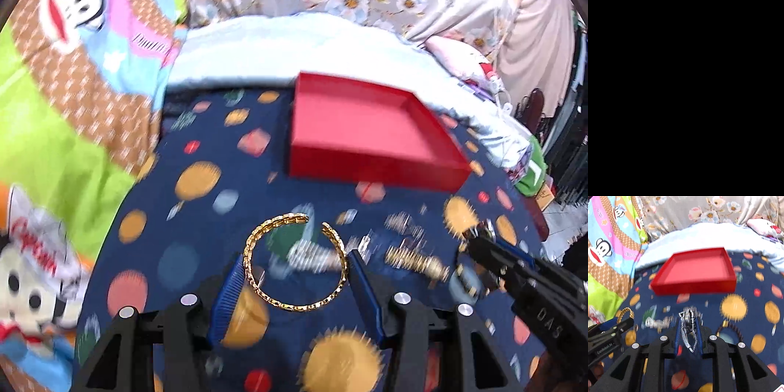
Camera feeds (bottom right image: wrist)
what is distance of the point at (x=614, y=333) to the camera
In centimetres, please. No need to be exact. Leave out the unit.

9

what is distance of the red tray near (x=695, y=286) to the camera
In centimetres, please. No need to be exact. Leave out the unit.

23

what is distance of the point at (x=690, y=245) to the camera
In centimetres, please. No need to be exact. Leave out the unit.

49

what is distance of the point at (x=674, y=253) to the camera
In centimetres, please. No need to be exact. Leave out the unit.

42

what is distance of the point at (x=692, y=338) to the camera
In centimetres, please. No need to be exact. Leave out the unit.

17

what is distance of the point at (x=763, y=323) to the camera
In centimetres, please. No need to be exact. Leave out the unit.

15

